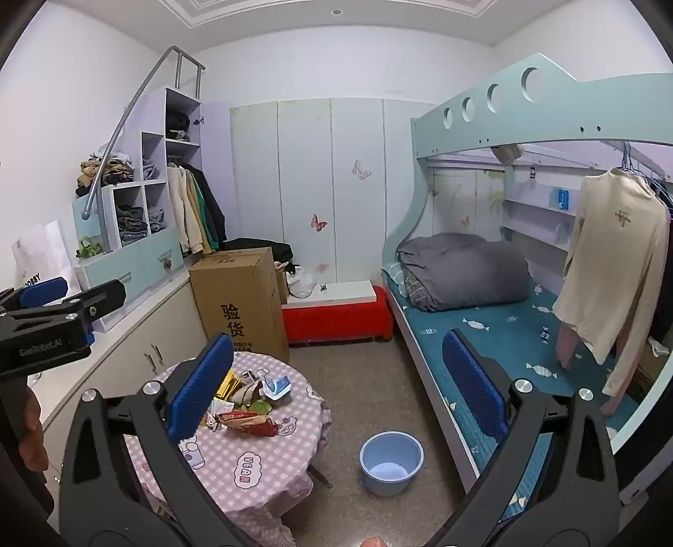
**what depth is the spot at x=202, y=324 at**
141.7 centimeters

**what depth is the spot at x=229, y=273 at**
130.0 centimeters

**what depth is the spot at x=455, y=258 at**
156.2 centimeters

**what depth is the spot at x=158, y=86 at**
121.0 centimeters

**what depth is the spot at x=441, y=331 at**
129.2 centimeters

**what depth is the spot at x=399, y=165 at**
188.2 centimeters

